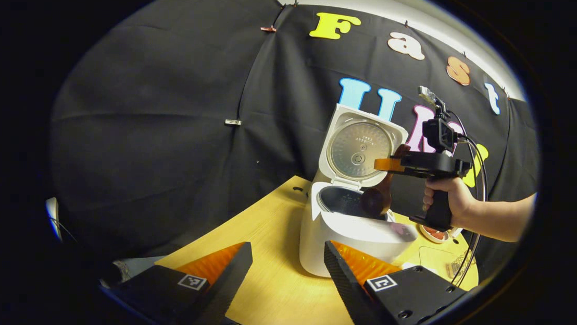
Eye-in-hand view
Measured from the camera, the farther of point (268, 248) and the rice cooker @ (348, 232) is point (268, 248).
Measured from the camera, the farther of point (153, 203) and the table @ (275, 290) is point (153, 203).
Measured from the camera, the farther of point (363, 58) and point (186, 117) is point (363, 58).
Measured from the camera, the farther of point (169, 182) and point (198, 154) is point (198, 154).
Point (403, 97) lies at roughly 66 centimeters from the camera.
